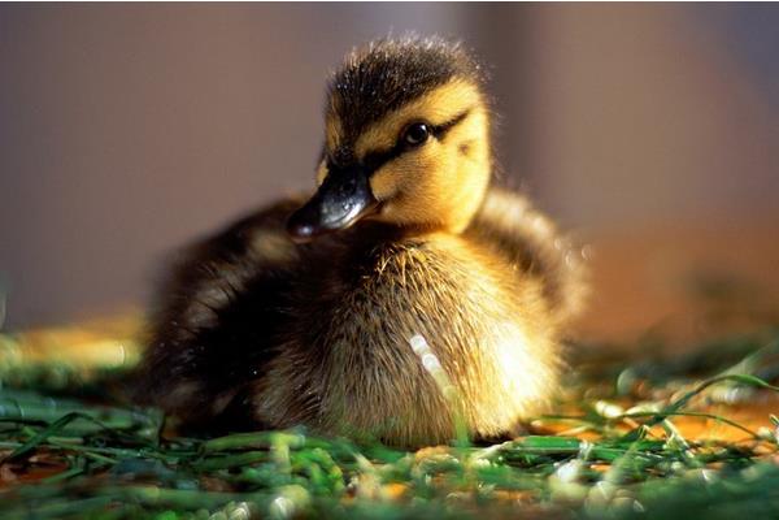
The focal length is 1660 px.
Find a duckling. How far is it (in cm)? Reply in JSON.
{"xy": [377, 278], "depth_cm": 28.9}
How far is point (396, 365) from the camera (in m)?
0.28
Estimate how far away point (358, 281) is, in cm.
28.9
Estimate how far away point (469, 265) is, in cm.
29.9
